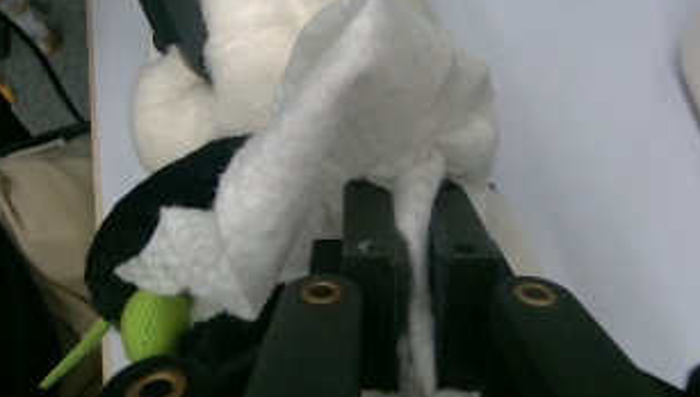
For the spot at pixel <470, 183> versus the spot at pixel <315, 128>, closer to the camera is the spot at pixel <315, 128>.
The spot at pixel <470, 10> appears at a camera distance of 29.2 centimetres.
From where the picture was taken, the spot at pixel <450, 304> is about 7.6 centimetres away.
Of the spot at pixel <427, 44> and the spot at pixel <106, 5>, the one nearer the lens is the spot at pixel <427, 44>.
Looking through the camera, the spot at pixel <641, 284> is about 23.1 centimetres away.
